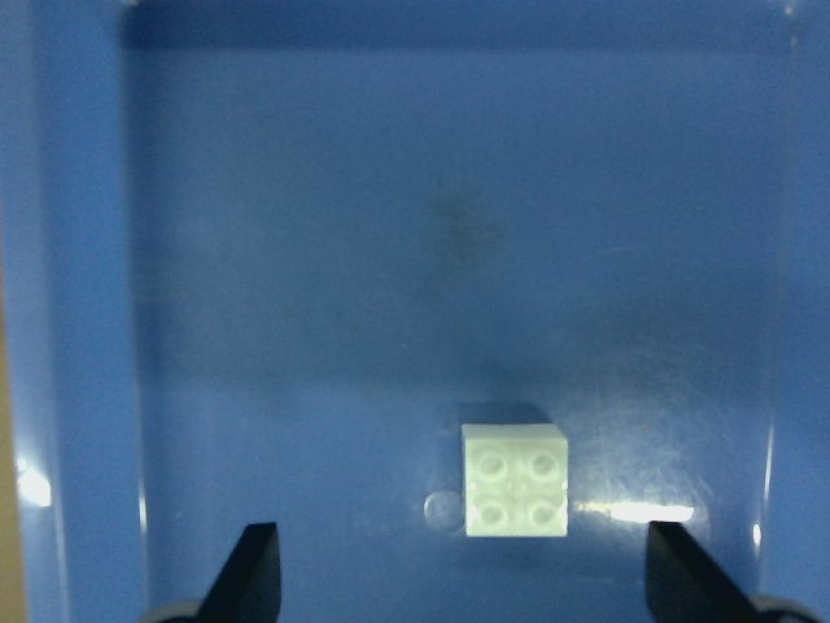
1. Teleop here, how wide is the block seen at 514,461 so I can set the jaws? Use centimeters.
3.6 cm
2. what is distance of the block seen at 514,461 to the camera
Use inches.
8.5 in
